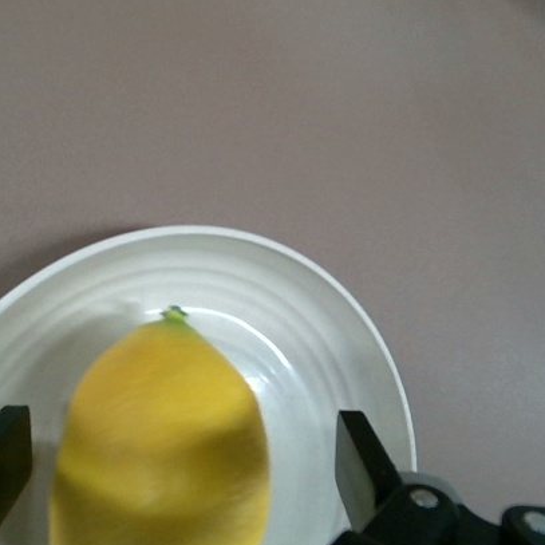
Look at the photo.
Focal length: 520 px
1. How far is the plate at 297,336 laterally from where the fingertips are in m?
right by 0.04
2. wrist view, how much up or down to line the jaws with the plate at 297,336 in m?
up by 0.02
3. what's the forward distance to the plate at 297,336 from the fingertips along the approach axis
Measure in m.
0.05
